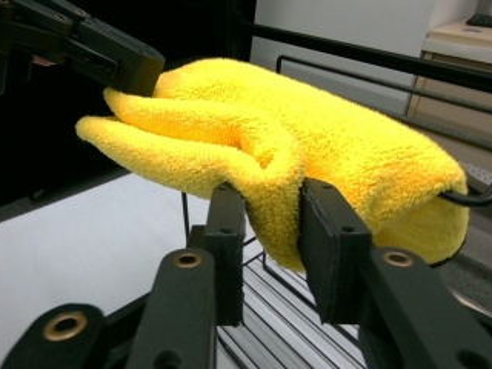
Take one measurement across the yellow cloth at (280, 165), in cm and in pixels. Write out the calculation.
Real size ≈ 15.3 cm
Endpoints: (130, 95), (457, 248)
Apparent size = √((457 - 130)² + (248 - 95)²) = 361 px
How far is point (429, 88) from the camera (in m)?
1.220
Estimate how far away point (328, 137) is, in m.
0.125
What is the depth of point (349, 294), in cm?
7.6
